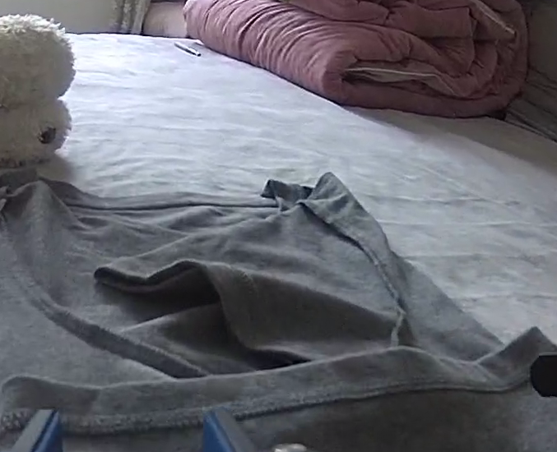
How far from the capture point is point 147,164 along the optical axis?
49.2cm

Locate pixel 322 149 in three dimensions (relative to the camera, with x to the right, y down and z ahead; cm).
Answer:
(4.9, -8.3, 66.4)

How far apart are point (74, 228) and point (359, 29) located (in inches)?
30.93

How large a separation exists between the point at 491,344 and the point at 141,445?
0.677ft

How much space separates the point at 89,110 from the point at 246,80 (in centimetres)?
41.0

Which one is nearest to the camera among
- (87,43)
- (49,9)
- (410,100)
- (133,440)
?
(133,440)

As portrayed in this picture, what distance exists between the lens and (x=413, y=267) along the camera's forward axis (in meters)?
0.39

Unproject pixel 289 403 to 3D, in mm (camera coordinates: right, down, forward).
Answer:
(5, 57, 196)

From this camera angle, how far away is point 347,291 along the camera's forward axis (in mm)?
339

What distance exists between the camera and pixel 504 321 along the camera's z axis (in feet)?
1.18

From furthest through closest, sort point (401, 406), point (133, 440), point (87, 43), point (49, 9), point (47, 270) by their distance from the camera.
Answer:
point (49, 9) > point (87, 43) > point (47, 270) > point (401, 406) > point (133, 440)

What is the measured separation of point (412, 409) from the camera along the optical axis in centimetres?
21.4

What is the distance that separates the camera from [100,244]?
325mm

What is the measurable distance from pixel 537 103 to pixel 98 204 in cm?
103.2

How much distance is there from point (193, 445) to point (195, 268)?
10.5 cm

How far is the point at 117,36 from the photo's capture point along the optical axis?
136.3 centimetres

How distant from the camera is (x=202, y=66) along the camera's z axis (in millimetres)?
1110

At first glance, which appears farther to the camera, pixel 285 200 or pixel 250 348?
pixel 285 200

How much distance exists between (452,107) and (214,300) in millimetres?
953

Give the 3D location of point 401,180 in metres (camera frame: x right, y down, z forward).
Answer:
(0.123, -0.046, 0.606)

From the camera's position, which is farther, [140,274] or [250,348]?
[140,274]

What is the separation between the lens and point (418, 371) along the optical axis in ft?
0.74
